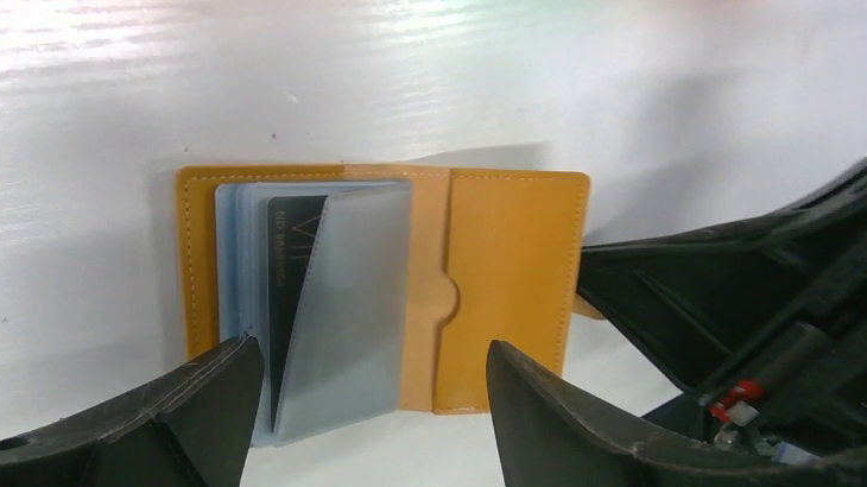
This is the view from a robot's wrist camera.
1. In this shot from the gripper camera, is the black card located at (295,210) misaligned by more than 0.6 in from the direction the gripper points?
A: No
B: Yes
B: Yes
2. Given the black card located at (295,210), is the card holder located at (494,219) left or right of it in the image?
A: right
B: left
A: right
